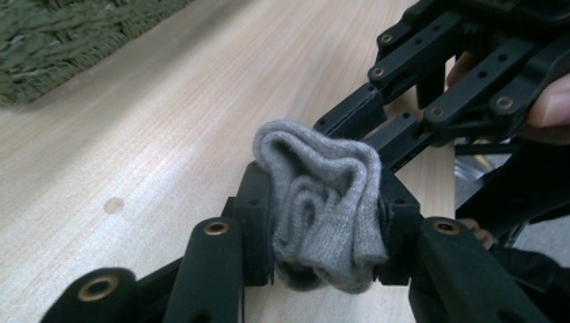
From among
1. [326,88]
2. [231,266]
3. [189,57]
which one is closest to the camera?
[231,266]

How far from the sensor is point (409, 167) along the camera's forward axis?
0.18 m

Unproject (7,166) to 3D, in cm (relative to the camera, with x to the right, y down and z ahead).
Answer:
(-9.5, 0.2, 10.1)

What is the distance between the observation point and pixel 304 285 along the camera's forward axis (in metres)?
0.09

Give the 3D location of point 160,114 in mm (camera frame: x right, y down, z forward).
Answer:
(-56, -21, 133)

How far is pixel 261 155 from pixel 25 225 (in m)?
0.08

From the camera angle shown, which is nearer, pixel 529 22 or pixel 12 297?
pixel 12 297

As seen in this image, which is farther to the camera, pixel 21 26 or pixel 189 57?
pixel 189 57

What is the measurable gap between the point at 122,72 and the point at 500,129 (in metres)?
0.16

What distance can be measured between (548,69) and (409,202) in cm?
8.1

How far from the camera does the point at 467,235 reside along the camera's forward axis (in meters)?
0.07

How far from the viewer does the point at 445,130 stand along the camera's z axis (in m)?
0.12

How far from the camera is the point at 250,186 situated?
0.284ft

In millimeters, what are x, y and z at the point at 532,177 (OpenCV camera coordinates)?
(256, 16, 300)

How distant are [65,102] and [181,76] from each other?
5.1 centimetres

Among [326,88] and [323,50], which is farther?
[323,50]

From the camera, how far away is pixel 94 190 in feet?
0.35

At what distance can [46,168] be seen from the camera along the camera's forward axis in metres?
0.10

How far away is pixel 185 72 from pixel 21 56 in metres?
0.07

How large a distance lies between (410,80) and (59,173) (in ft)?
0.52

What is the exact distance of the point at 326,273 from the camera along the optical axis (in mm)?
81

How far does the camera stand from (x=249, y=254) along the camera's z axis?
0.251 ft

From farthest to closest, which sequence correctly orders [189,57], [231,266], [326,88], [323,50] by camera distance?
[323,50] > [326,88] > [189,57] > [231,266]
